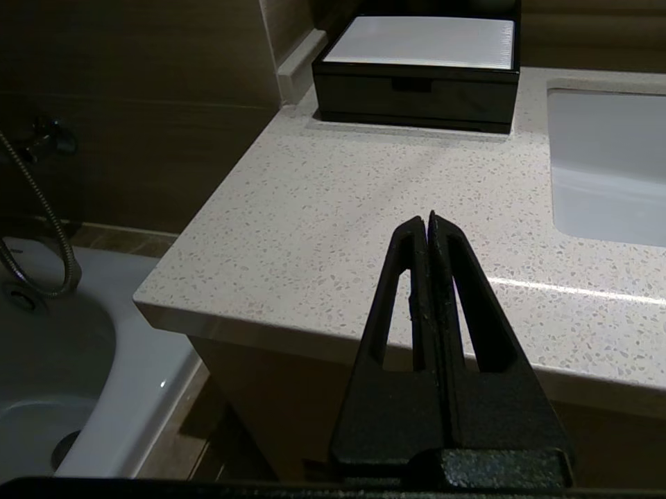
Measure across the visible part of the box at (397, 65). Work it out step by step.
True size ~ 22.0 cm
Edge pixels: (311, 65), (520, 67)
Apparent size = sqrt((520 - 311)**2 + (67 - 65)**2) = 209 px
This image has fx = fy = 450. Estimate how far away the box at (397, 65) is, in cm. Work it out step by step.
Depth = focal length * true size / apparent size = 450 * 22.0 / 209 = 47.4 cm
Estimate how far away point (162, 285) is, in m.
0.357
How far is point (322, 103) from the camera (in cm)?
51.8
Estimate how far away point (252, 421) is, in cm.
53.8
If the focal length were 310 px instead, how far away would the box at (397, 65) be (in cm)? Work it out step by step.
Depth = focal length * true size / apparent size = 310 * 22.0 / 209 = 32.6 cm
